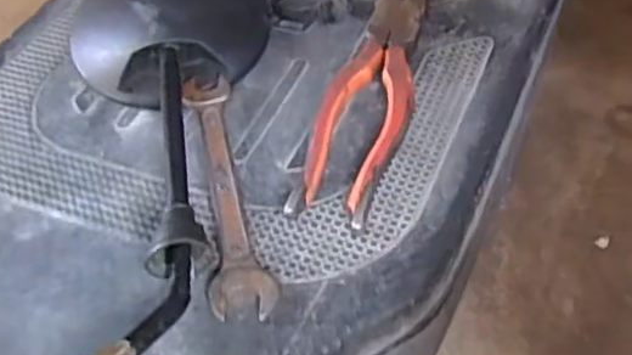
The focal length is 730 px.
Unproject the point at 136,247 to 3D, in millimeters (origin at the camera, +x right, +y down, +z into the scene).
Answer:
(-80, 31, 334)

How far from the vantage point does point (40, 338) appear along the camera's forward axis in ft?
1.013

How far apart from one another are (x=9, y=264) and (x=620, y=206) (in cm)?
55.2

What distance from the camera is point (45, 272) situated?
0.328 meters

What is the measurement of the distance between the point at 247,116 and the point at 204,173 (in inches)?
1.72

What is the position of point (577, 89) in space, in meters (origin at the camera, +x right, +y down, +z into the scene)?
(0.285, -0.096, 0.786)

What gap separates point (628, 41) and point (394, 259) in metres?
0.622

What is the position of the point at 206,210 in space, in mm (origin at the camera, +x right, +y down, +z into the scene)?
(-51, 16, 346)

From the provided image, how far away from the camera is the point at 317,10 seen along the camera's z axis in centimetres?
43.0

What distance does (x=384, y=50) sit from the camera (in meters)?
0.395

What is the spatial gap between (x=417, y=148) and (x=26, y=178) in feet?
0.637

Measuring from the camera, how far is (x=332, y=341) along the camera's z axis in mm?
300

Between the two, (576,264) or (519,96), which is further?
(576,264)

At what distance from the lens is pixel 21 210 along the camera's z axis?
0.355 m

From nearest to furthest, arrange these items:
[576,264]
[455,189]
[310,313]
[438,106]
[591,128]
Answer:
[310,313] < [455,189] < [438,106] < [576,264] < [591,128]

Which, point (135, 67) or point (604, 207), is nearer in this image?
point (135, 67)

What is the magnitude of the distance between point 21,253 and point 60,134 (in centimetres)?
7.8

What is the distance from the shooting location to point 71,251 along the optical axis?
336 mm

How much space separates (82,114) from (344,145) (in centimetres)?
14.3

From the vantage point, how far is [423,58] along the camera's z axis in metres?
0.408

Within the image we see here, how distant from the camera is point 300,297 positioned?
314 millimetres

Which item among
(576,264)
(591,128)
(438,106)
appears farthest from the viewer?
(591,128)

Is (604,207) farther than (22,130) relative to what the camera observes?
Yes
